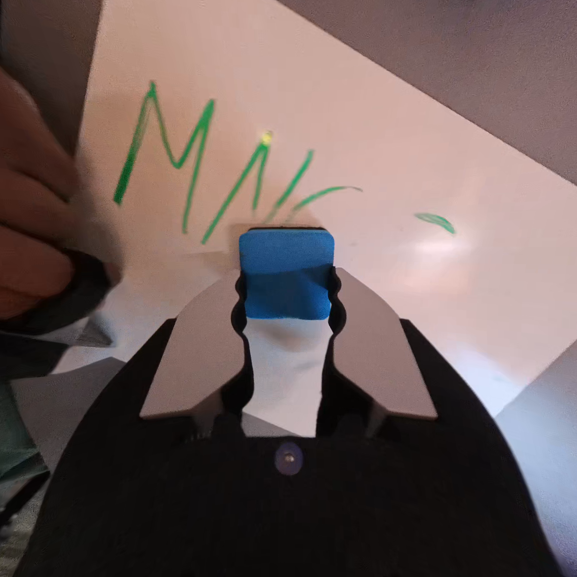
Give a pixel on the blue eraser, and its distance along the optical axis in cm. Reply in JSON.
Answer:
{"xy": [285, 262], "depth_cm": 12.9}

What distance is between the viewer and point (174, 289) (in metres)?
0.163

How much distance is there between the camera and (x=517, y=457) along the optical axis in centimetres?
19.0

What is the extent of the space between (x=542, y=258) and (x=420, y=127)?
0.346 ft

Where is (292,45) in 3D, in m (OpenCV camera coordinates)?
(0.002, -0.119, 0.119)

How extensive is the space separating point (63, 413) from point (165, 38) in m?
0.279

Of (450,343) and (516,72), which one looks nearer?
(516,72)

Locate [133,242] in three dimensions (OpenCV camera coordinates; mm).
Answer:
(-99, -29, 155)

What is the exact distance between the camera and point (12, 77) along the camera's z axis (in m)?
0.130

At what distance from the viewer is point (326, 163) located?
0.439 feet

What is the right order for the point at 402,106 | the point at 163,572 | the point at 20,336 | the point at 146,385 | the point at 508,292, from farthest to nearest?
the point at 508,292 > the point at 402,106 > the point at 20,336 > the point at 146,385 > the point at 163,572

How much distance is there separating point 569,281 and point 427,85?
14.1 cm

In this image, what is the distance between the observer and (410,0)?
0.111m

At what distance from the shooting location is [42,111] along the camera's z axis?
5.28 inches

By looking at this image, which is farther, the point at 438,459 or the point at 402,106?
the point at 402,106

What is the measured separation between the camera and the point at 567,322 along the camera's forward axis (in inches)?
6.04

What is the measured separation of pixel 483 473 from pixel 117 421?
8.4cm

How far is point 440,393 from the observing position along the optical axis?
0.217 ft
